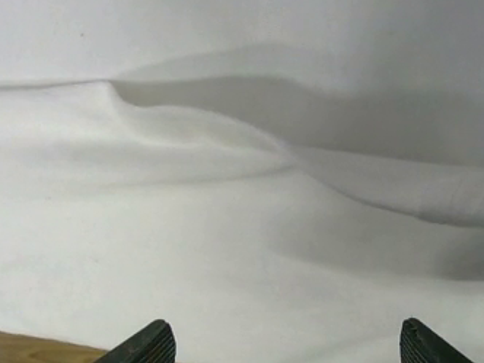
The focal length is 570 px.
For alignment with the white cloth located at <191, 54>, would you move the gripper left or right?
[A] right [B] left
B
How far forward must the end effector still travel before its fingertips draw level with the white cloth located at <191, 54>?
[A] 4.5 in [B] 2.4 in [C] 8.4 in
B
